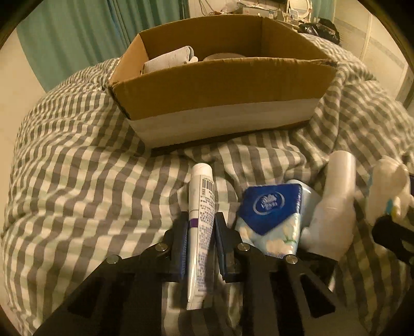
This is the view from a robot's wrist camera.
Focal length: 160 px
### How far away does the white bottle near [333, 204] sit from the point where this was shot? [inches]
3.7 inches

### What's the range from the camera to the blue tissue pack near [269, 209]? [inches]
4.5 inches

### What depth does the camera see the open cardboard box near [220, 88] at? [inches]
4.2 inches

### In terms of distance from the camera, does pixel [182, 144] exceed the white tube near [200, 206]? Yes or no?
yes

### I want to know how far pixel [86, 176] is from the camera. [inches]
4.6 inches

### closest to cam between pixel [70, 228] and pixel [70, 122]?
pixel [70, 228]

